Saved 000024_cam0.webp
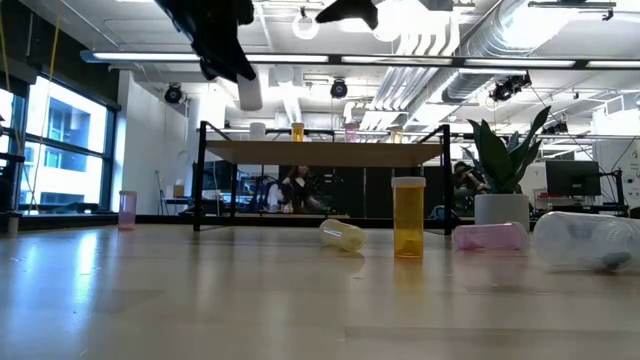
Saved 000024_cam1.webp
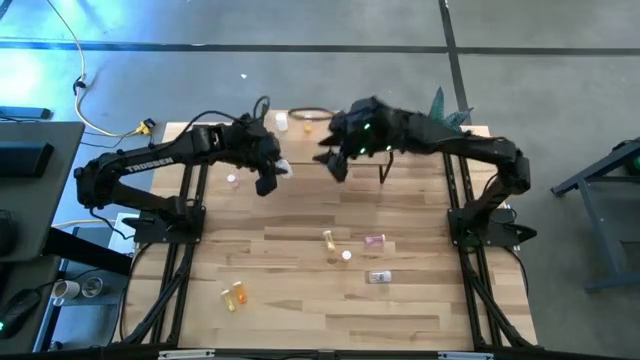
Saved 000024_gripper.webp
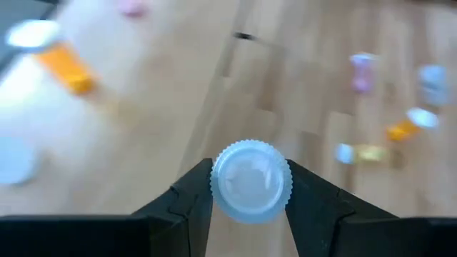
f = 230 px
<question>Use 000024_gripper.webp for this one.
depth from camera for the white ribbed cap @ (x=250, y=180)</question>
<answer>About 8 cm.</answer>
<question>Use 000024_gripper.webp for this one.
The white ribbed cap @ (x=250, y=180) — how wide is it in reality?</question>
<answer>About 3 cm.</answer>
